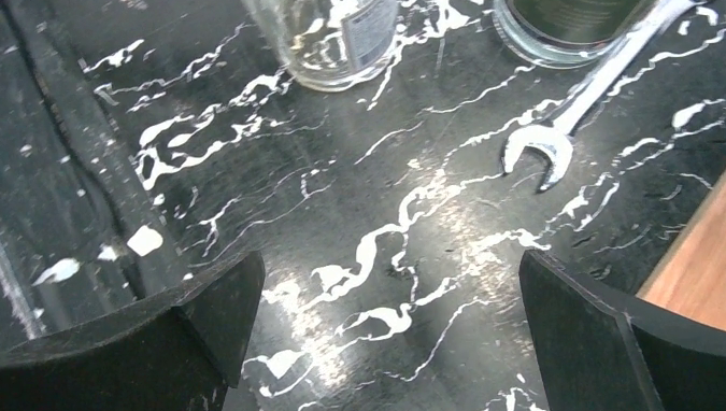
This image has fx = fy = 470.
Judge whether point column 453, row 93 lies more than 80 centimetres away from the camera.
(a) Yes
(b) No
b
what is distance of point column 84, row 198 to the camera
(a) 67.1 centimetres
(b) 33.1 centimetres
b
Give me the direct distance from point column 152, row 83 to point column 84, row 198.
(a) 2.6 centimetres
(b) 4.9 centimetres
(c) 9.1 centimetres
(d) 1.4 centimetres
c
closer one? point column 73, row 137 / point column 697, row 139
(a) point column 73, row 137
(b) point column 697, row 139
b
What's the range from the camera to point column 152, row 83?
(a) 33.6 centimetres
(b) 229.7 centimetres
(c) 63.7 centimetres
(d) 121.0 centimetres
a
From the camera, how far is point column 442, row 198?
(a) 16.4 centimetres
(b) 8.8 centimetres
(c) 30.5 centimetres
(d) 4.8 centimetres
c
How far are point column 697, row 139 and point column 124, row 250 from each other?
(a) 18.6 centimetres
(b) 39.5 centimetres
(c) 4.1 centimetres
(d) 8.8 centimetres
b
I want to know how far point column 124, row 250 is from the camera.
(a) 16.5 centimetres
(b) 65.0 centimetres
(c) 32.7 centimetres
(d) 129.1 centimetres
c
